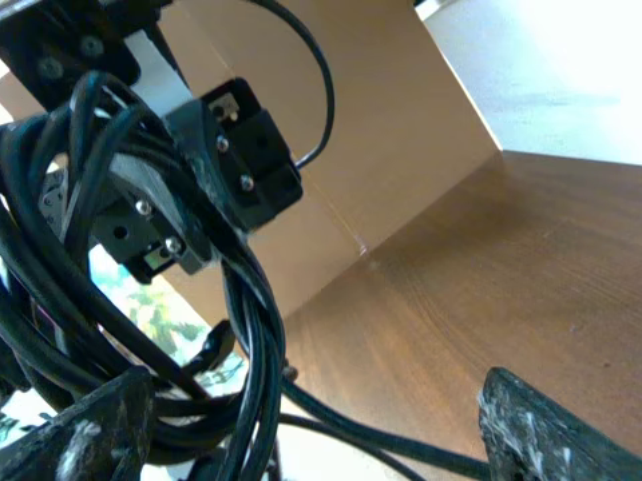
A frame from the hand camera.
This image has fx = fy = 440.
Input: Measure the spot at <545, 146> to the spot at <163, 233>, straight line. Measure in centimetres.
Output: approximately 88.6 cm
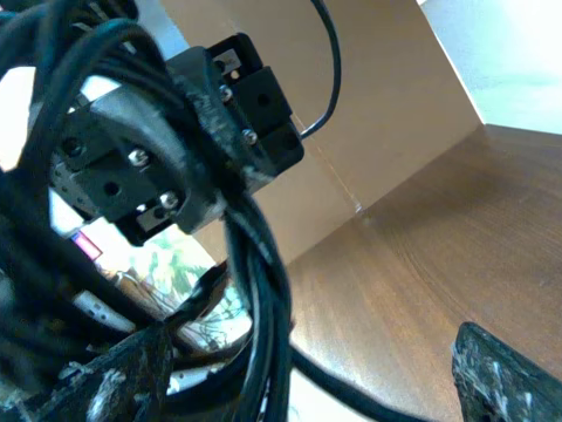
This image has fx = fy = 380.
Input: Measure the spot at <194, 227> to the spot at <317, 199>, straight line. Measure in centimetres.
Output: approximately 88.3 cm
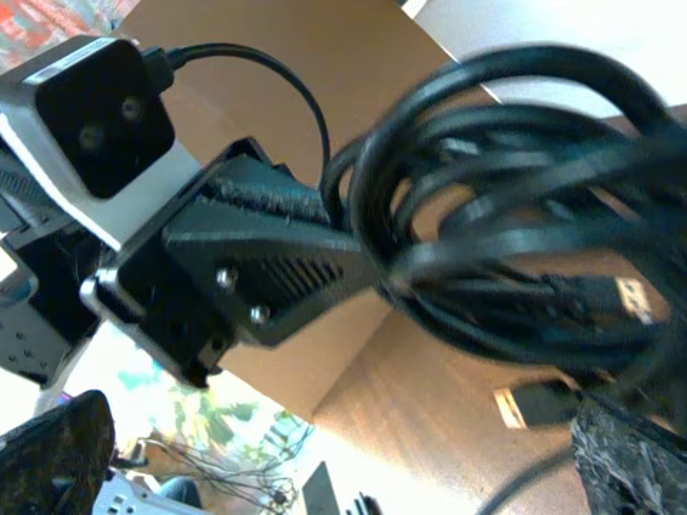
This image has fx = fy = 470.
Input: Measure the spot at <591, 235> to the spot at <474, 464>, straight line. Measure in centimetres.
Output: approximately 56.0 cm
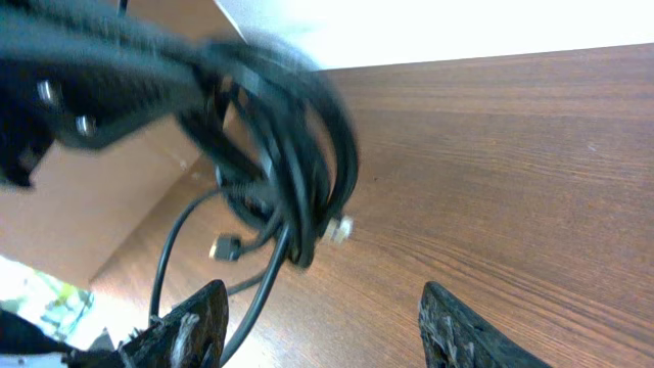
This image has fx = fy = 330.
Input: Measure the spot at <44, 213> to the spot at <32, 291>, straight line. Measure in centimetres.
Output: approximately 201.2 cm
